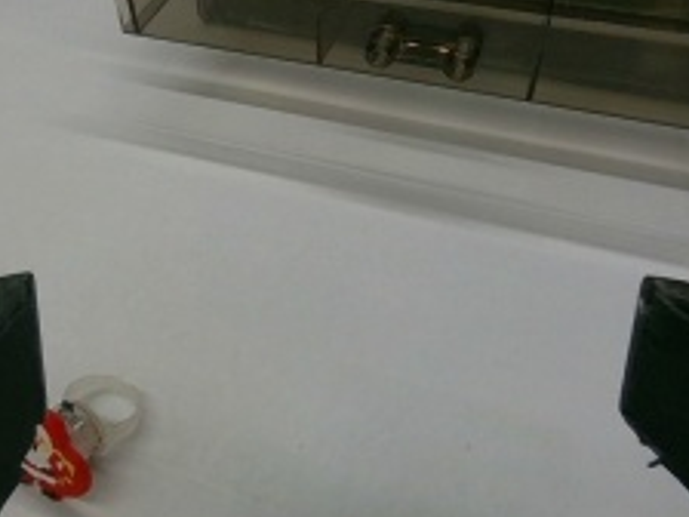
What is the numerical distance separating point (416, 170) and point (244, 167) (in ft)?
0.21

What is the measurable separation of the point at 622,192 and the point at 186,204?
153 millimetres

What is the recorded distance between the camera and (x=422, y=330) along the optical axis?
197 mm

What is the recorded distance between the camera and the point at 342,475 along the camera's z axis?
164 mm

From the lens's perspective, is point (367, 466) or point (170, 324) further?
point (170, 324)

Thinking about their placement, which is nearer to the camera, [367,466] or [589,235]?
[367,466]

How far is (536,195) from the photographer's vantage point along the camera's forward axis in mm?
242

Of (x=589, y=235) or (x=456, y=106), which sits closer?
(x=589, y=235)

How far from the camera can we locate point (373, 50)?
0.21 metres

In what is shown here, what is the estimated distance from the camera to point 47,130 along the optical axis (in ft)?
0.83

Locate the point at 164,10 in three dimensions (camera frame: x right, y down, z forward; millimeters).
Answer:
(-65, -90, 237)

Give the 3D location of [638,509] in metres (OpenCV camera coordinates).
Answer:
(0.068, 0.059, 0.164)

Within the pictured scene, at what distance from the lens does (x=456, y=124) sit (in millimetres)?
270

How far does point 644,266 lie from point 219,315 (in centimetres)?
13.4

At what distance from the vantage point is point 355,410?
0.18 metres

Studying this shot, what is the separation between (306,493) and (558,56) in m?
0.15

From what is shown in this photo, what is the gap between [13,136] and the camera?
250 millimetres
